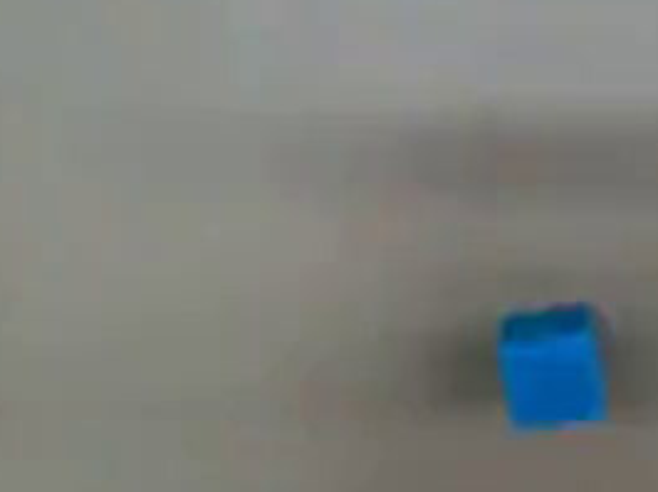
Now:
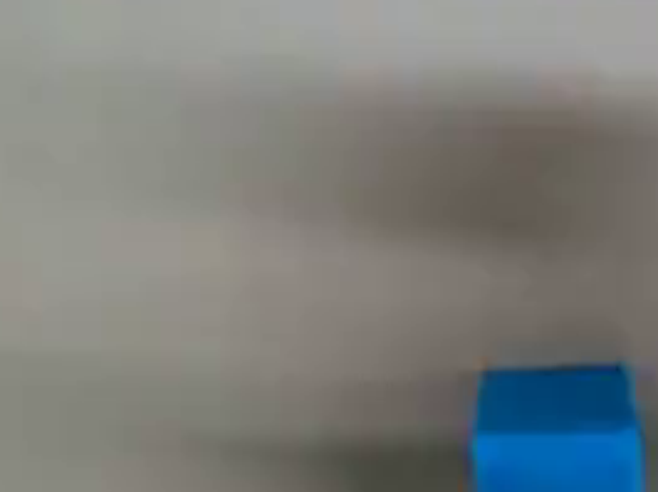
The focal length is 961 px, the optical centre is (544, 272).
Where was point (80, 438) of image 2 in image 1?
[274, 382]
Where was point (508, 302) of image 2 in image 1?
[514, 276]
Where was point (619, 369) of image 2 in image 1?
[593, 308]
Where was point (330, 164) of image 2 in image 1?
[405, 208]
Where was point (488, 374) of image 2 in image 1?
[507, 317]
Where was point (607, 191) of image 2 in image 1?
[562, 206]
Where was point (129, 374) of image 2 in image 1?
[301, 341]
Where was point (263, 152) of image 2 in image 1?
[367, 205]
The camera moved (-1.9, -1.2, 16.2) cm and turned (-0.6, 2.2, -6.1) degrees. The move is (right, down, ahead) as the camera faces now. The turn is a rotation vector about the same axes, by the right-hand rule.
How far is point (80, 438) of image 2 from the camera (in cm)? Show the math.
Same point in image 1: (274, 382)
Lens distortion: small
Without the rotation = (274, 382) rotated by (0.6, -2.2, 6.1) degrees = (224, 341)
Parallax in x = 224 - 80 = 144 px
Pixels from centre = 224 - 544 = -320 px
Depth = (focal length * move right - pixels from centre * move ahead) / parallax = (961 * (-1.9) - (-320) * 16.2) / 144 = (-1825.9 - (-5184)) / 144 = 3358.1 / 144 = 23.3 cm
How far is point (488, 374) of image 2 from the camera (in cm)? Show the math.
Same point in image 1: (507, 317)
Lens distortion: small
Without the rotation = (507, 317) rotated by (0.6, -2.2, 6.1) degrees = (466, 301)
Parallax in y = 301 - 374 = -73 px
Pixels from centre = 301 - 272 = 29 px
Depth = (focal length * move down - pixels from centre * move ahead) / parallax = (961 * (-1.2) - 29 * 16.2) / (-73) = (-1153.2 - 469.8) / (-73) = -1623 / (-73) = 22.2 cm
